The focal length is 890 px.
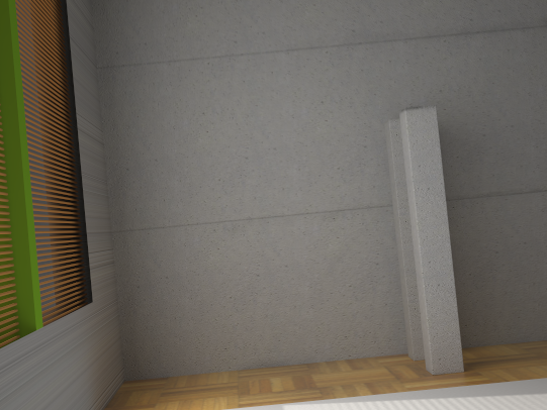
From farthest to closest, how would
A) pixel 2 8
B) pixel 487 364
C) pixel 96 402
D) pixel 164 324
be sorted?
pixel 164 324 > pixel 487 364 > pixel 96 402 > pixel 2 8

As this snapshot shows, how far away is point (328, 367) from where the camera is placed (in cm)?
632

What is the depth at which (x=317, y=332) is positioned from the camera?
21.6ft

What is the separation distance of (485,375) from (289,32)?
283cm

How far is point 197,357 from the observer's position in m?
6.53

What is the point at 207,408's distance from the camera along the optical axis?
523 cm

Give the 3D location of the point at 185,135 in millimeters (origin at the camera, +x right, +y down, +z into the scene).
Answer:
(-650, -511, 6569)

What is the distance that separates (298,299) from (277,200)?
29.2 inches

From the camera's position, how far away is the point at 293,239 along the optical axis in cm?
658

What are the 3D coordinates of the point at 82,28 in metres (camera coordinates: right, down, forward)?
(-1.30, -1.20, 6.03)

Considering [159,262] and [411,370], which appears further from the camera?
[159,262]

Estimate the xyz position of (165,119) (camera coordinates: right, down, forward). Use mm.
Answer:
(-800, -631, 6566)

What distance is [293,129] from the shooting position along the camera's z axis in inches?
260

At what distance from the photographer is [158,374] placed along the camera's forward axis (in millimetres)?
6515

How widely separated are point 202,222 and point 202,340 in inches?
34.0

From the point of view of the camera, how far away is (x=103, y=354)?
18.6 feet

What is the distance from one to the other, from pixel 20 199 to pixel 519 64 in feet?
13.6

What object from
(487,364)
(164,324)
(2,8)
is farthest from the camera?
(164,324)

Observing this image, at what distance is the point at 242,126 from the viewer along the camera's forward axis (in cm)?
659

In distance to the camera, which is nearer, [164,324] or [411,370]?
[411,370]

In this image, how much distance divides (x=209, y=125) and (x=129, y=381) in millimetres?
1955

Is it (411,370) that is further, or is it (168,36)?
(168,36)

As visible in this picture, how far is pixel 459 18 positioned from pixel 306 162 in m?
1.56
